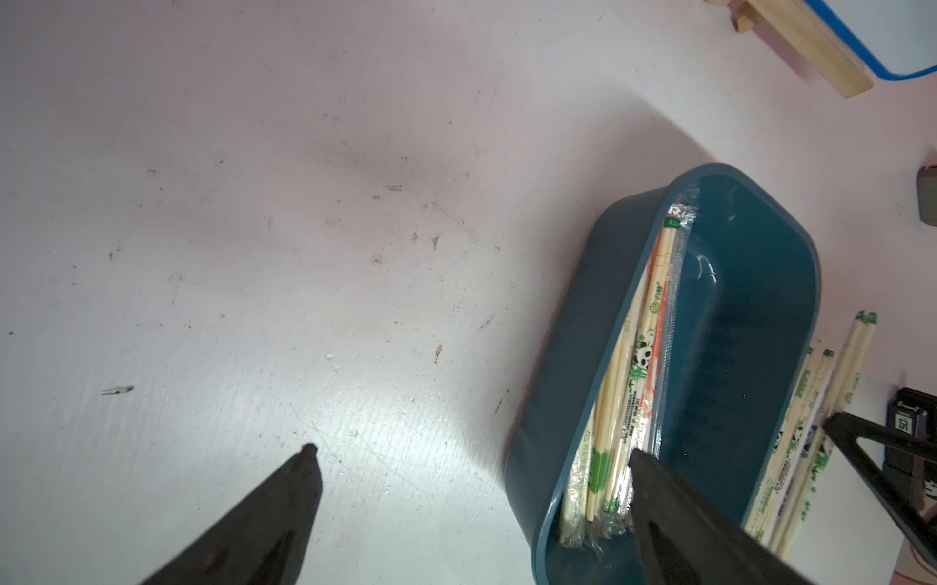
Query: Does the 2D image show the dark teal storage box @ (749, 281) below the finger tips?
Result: no
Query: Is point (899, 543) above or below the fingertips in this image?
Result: below
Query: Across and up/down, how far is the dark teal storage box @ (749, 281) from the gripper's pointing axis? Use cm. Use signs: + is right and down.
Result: +21.5, +2.0
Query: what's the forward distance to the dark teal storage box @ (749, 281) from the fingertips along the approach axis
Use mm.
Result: 163
